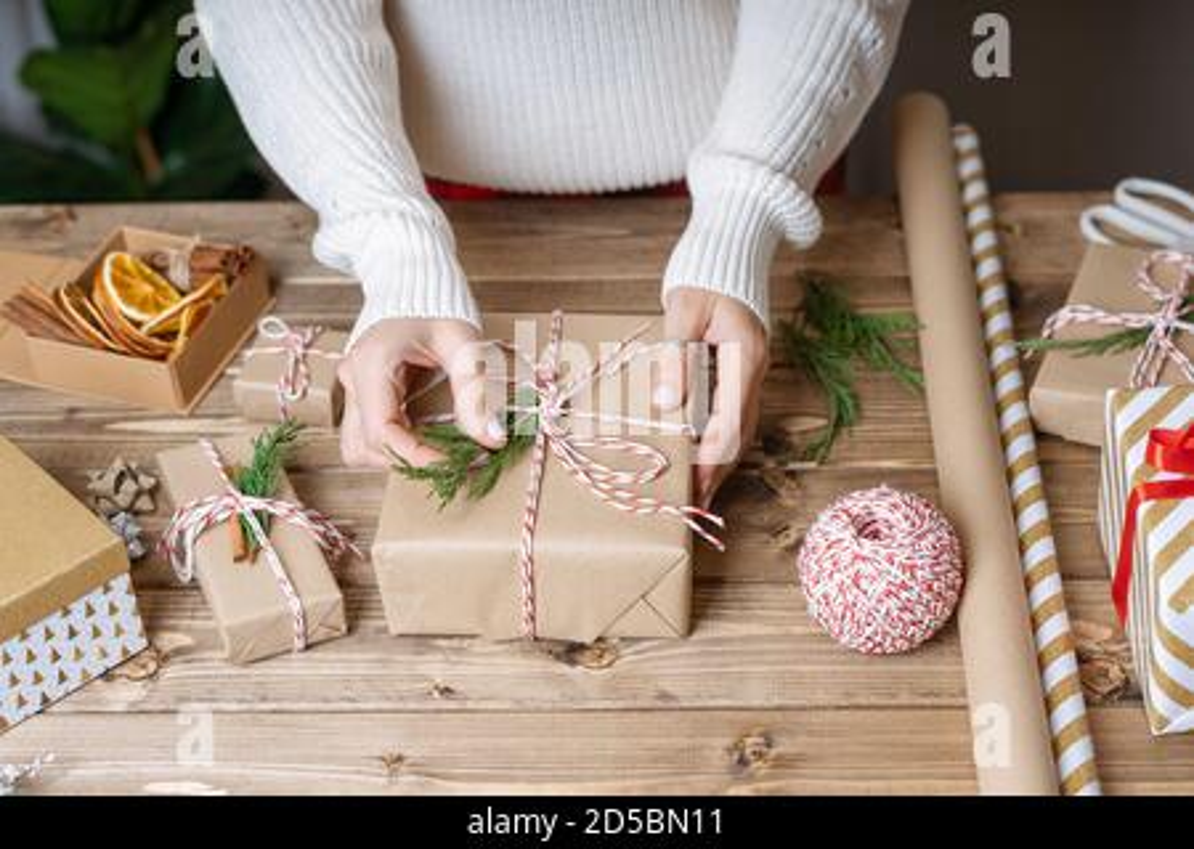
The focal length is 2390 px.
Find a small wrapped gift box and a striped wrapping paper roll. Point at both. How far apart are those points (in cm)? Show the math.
Small wrapped gift box: pixel (553, 516), depth: about 159.3 cm
Striped wrapping paper roll: pixel (1028, 492), depth: about 170.1 cm
Gap in the image plane: about 33.7 cm
Depth gap = 170.1 - 159.3 = 10.8 cm
Total distance = sqrt(gap in the image plane^2 + depth gap^2) = sqrt(33.7^2 + 10.8^2) = 35.4 cm
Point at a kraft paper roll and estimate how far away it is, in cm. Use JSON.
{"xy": [969, 465], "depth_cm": 170.3}
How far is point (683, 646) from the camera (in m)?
1.622
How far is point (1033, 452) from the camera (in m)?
1.733
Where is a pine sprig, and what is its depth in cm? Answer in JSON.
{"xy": [842, 351], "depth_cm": 185.3}
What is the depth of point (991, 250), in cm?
192.3
